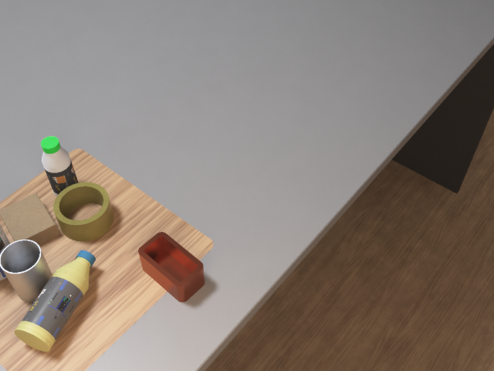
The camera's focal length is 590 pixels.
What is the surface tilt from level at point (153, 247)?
89°
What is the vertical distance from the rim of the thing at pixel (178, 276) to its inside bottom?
4.1 centimetres
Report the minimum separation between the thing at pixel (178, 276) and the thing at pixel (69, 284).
7.3 centimetres
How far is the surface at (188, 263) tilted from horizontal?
89°
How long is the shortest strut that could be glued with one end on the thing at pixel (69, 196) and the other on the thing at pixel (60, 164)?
1.4 centimetres
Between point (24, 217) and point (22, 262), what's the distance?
9.8 centimetres
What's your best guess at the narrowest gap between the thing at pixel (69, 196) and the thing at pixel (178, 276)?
9.9 centimetres
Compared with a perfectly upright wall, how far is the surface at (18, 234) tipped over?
90°
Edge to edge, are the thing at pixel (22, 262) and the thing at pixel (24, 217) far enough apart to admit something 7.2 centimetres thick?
no
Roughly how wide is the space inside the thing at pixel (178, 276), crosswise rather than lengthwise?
4.1 centimetres
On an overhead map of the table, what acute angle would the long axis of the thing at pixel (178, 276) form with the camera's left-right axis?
43°
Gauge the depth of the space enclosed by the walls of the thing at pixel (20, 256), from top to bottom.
8.6 centimetres
